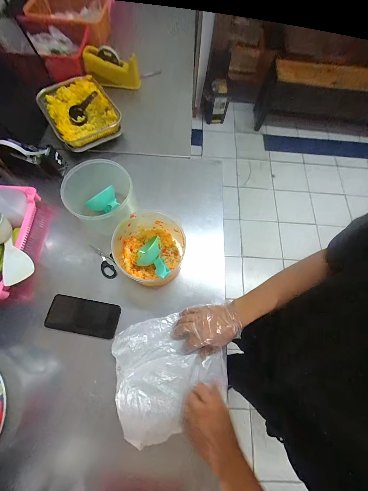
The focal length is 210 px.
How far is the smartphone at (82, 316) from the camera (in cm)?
51.5
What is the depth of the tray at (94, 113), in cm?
71.5
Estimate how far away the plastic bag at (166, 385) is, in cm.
46.9
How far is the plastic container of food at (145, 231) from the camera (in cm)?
52.6
